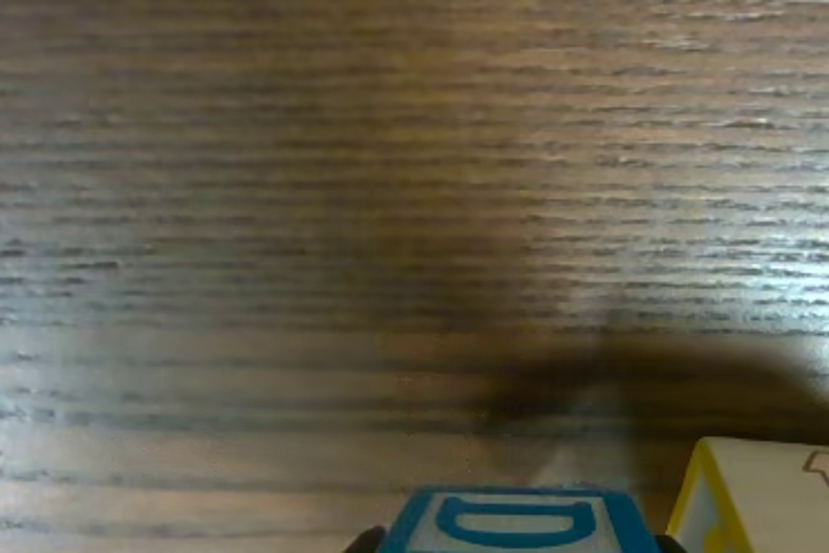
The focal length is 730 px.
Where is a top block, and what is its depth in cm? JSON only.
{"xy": [471, 527], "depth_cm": 8.4}
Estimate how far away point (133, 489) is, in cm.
10.8
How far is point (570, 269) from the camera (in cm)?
9.5
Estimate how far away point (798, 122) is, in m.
0.09
